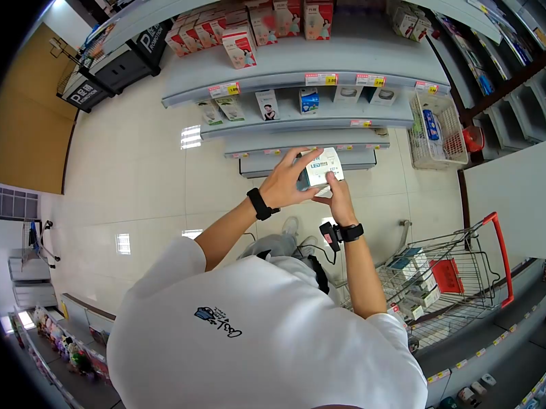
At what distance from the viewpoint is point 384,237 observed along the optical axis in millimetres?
1343

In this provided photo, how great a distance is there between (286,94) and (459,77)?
1.987 meters

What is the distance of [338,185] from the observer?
411 millimetres

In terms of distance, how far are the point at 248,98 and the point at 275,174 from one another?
507 millimetres

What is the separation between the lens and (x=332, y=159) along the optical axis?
42.2 centimetres

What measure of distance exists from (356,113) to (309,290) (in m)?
0.707

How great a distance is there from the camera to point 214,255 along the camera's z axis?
1.427ft

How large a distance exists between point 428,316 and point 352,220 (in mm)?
952

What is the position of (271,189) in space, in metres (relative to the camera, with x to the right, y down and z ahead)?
(-0.003, -0.030, 0.414)

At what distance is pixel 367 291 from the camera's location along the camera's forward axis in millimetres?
411

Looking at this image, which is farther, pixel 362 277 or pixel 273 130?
pixel 273 130

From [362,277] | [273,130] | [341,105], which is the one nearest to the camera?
[362,277]

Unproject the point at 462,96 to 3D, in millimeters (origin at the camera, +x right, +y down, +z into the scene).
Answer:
(1797, -1084, 1190)

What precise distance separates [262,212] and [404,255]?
88.0 cm

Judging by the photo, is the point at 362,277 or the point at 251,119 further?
the point at 251,119

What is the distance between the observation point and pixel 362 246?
0.424 m

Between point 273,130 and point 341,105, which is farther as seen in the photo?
point 273,130

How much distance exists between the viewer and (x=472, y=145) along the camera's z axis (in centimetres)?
112.3

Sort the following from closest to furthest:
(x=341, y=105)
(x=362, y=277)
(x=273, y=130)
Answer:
(x=362, y=277)
(x=341, y=105)
(x=273, y=130)

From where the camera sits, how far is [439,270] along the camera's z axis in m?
0.749

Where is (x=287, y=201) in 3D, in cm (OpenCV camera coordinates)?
(2.9, -0.7, 41.7)

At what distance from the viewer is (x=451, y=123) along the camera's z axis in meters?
1.163

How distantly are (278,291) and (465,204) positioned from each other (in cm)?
187.9
